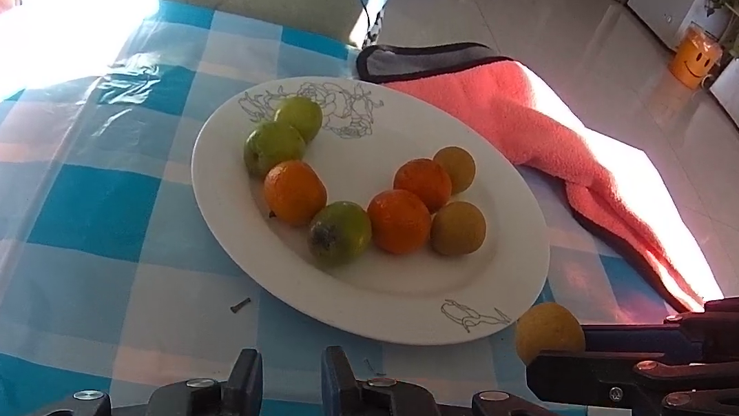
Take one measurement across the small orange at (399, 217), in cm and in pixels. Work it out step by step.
Real span ≈ 3.2 cm
Edge pixels: (395, 189), (406, 253)
Span in pixels = √((406 - 395)² + (253 - 189)²) = 65 px
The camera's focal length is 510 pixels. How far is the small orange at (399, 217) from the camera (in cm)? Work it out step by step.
Depth = focal length · real span / span in pixels = 510 · 3.2 / 65 = 25.1 cm
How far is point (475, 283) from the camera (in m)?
0.25
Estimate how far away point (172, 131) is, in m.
0.29
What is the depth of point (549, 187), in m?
0.34
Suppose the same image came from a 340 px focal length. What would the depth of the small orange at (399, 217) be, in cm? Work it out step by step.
Depth = focal length · real span / span in pixels = 340 · 3.2 / 65 = 16.7 cm
